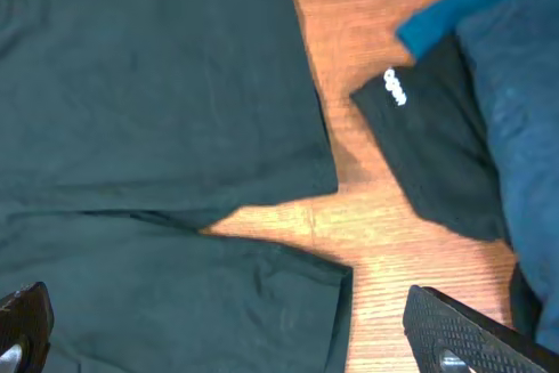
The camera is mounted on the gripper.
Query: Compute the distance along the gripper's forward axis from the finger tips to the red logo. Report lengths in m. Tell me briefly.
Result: I can't tell, because I don't see any red logo.
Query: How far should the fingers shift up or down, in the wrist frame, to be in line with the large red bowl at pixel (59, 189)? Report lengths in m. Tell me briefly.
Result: I can't tell, because I don't see any large red bowl.
